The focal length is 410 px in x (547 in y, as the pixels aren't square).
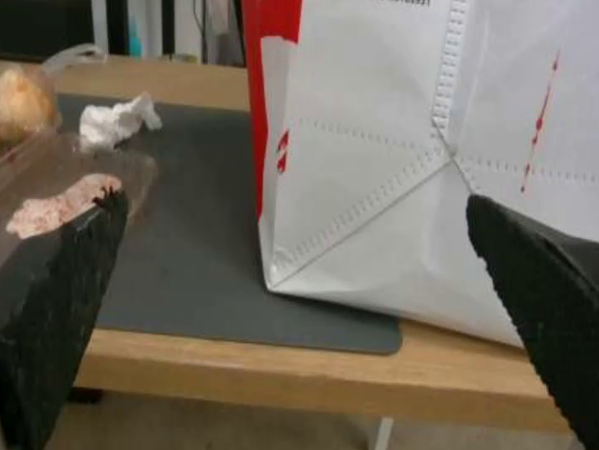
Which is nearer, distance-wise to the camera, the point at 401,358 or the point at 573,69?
the point at 573,69

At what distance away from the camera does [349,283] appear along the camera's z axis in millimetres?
281

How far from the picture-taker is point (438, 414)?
26.3 centimetres

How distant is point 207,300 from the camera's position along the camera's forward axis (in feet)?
0.938

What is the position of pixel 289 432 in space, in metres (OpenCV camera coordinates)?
(-0.030, 0.443, 1.180)

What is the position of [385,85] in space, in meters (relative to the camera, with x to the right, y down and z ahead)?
(0.051, -0.063, 0.248)

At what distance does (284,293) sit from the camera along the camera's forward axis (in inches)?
11.59

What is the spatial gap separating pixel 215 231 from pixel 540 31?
254 mm

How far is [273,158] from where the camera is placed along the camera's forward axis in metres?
0.282

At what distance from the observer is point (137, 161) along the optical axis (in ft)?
1.386

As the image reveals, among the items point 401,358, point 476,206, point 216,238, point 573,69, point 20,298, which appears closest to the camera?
point 20,298

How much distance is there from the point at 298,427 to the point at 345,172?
1040 mm

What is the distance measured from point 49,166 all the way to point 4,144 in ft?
0.271

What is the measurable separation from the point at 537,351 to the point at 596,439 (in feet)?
0.062

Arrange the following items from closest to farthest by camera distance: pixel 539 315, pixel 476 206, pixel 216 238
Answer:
pixel 539 315 < pixel 476 206 < pixel 216 238

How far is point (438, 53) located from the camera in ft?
0.783

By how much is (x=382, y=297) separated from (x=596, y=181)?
0.428ft

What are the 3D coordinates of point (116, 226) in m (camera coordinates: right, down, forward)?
(-0.053, 0.000, 0.115)

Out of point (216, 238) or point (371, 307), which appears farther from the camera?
point (216, 238)

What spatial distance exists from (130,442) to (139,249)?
897mm

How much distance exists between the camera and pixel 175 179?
419 millimetres

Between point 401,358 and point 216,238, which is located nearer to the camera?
point 401,358

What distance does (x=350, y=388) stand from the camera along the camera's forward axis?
0.254 metres
